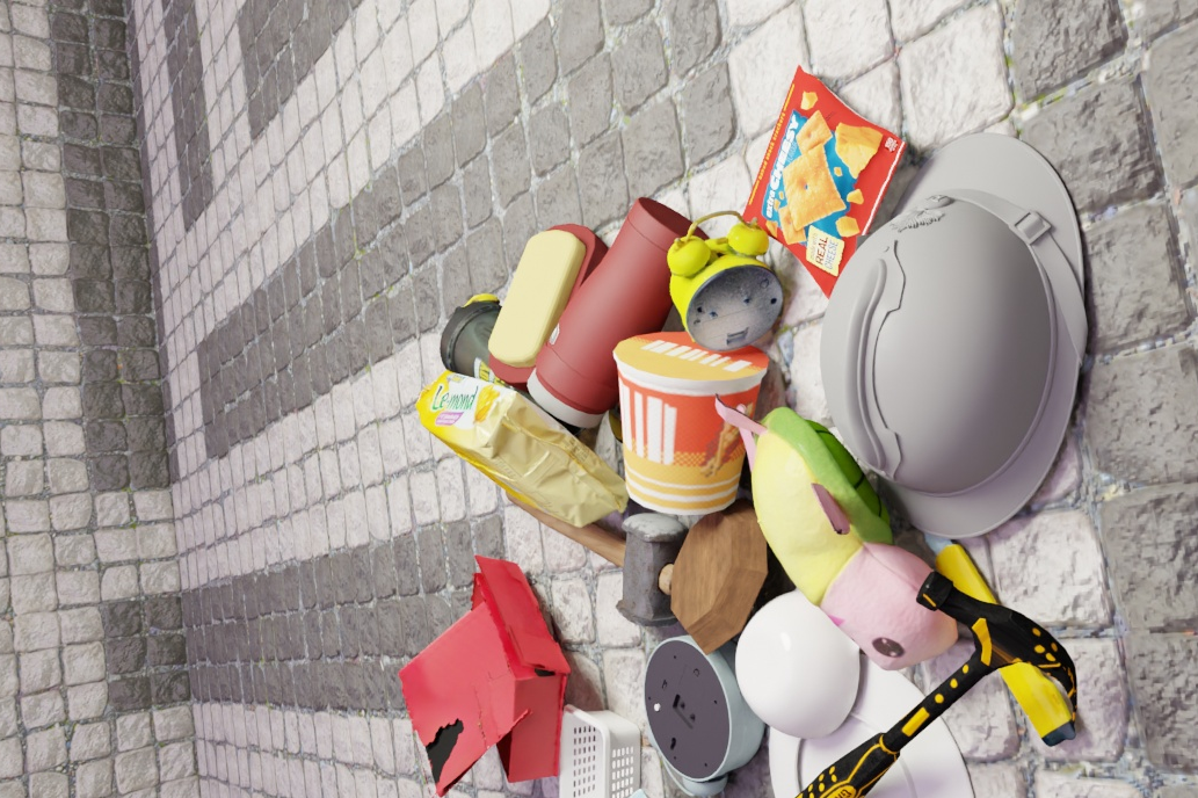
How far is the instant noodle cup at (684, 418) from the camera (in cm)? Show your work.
Opposite edges: (687, 332), (687, 515)
Physical size across the view ≈ 15.2 cm
Size in pixels = 515 - 332 = 183 px
Focal length ≈ 1060 px
Depth = focal length × physical size / size in pixels = 1060 × 15.2 / 183 = 88.0 cm
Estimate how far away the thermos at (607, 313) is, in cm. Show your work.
Opposite edges: (675, 211), (552, 416)
Physical size across the view ≈ 21.2 cm
Size in pixels = √((675 - 552)² + (416 - 211)²) = 239 px
Depth = focal length × physical size / size in pixels = 1060 × 21.2 / 239 = 94.0 cm
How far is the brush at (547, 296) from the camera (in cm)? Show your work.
Opposite edges: (585, 226), (495, 376)
Physical size across the view ≈ 17.1 cm
Size in pixels = √((585 - 495)² + (376 - 226)²) = 175 px
Depth = focal length × physical size / size in pixels = 1060 × 17.1 / 175 = 103.6 cm
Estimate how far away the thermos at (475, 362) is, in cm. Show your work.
Opposite edges: (488, 293), (585, 442)
Physical size across the view ≈ 18.7 cm
Size in pixels = √((585 - 488)² + (442 - 293)²) = 178 px
Depth = focal length × physical size / size in pixels = 1060 × 18.7 / 178 = 111.4 cm
